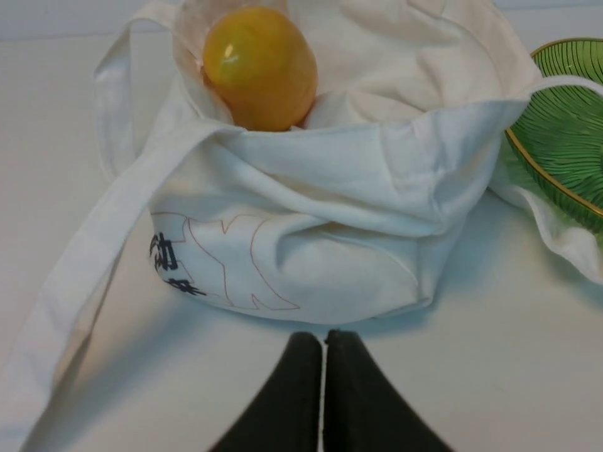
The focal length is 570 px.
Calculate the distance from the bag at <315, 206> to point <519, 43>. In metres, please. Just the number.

0.164

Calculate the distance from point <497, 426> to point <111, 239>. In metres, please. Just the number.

0.179

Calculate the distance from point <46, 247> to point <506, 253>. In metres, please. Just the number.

0.266

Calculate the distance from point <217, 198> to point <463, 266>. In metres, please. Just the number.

0.140

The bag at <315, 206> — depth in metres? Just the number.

0.253

